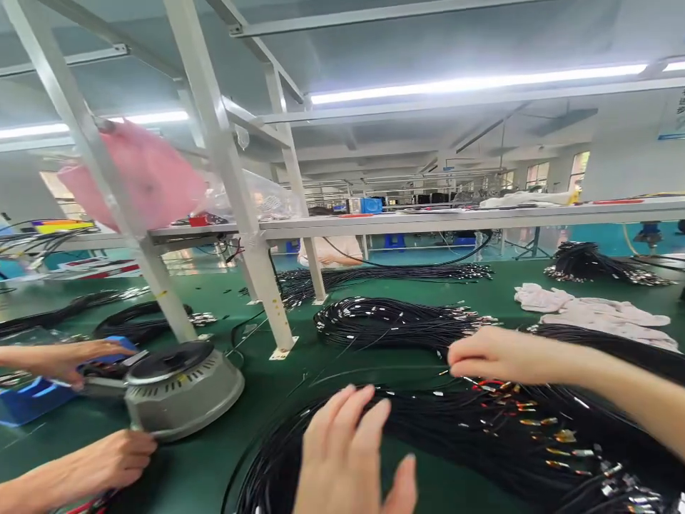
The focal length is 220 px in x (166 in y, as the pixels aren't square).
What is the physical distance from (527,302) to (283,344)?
2.487 ft

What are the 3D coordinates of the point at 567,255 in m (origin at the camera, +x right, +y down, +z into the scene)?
(1.053, -0.010, 0.898)

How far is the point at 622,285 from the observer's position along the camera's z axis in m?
0.705

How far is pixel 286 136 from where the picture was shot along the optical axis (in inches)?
27.79

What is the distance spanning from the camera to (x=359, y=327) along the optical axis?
0.585 meters

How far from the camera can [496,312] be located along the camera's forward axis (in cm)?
63.4

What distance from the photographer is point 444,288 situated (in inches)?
33.90

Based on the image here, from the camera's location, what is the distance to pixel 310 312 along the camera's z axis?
0.803 metres

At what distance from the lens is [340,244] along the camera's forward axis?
149.7 cm

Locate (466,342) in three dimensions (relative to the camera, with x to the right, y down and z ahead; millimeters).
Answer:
(135, 124, 228)

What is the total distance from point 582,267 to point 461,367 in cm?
108.6

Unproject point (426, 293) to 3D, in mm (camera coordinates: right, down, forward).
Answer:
(322, 185, 822)

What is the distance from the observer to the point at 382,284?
0.971m

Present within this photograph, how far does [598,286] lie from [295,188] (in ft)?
3.948

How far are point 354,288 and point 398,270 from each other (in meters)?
0.264

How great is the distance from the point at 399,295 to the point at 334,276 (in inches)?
15.08

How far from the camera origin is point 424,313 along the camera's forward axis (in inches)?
25.91
